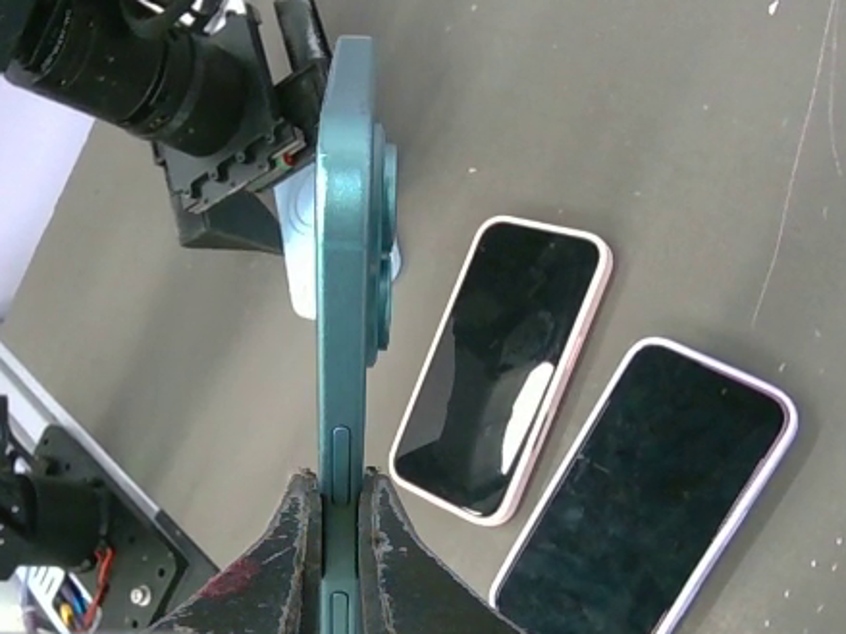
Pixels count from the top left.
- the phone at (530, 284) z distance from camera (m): 0.377
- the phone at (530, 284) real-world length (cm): 15.0
